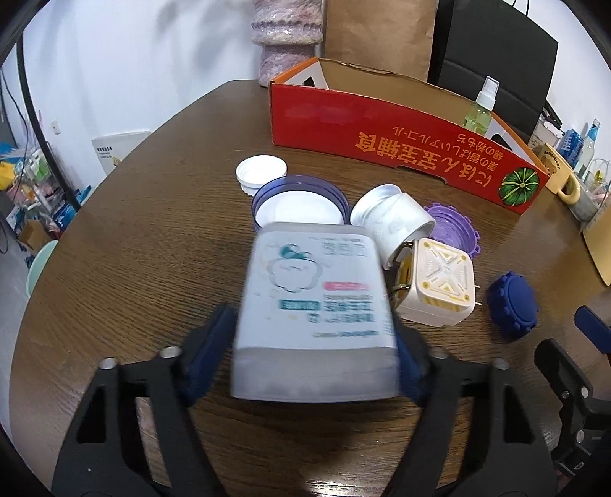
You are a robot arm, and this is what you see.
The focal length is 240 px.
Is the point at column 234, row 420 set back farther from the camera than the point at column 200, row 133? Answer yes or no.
no

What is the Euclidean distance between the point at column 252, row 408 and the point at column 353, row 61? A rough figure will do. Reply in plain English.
The distance separating the point at column 252, row 408 and the point at column 353, row 61 is roughly 0.50 metres.

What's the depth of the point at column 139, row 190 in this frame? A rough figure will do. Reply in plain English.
Judging by eye, the point at column 139, row 190 is 0.19 metres from the camera.

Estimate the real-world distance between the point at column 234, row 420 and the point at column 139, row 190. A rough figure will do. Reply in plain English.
The point at column 234, row 420 and the point at column 139, row 190 sit about 0.21 metres from each other.

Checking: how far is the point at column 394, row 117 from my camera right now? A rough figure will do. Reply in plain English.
Relative to the camera, the point at column 394, row 117 sits at a depth of 0.17 metres.

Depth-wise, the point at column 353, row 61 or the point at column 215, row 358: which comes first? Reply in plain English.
Between the point at column 353, row 61 and the point at column 215, row 358, the lens is nearest to the point at column 215, row 358.

